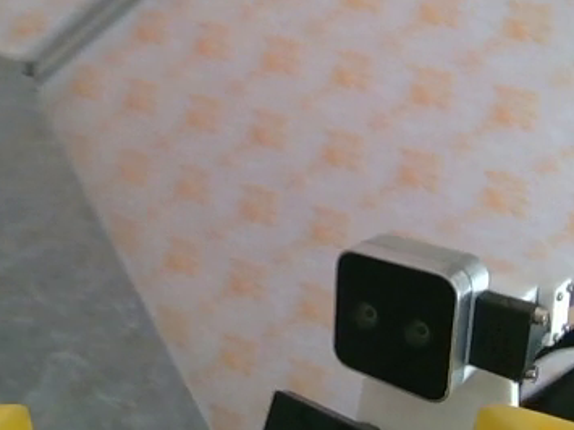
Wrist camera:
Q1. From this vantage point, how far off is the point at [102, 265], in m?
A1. 0.716 m

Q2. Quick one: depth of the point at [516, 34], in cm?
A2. 70.6 cm

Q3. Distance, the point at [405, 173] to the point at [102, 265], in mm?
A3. 362 mm

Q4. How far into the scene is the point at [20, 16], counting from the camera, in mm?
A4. 782 mm

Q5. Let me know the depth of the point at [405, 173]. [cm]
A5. 74.0 cm

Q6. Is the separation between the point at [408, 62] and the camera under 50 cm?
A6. no

